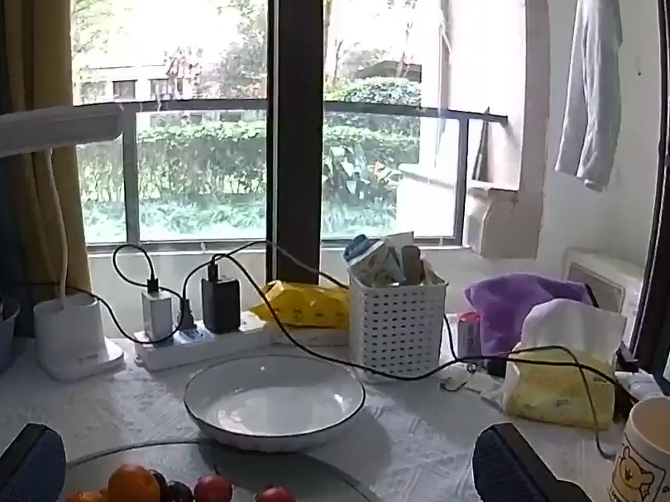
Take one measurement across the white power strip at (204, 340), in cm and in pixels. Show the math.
Actual size ≈ 17.0 cm
Edges: (137, 355), (265, 327)
Size in the image = √((265 − 137)² + (355 − 327)²) = 131 px
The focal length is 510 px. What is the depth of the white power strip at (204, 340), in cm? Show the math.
Depth = focal length × actual size / size in the image = 510 × 17.0 / 131 = 66.2 cm
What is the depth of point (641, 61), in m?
1.229
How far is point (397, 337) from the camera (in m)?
0.547
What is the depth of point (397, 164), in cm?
222.9
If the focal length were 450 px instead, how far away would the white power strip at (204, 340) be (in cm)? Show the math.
Depth = focal length × actual size / size in the image = 450 × 17.0 / 131 = 58.4 cm
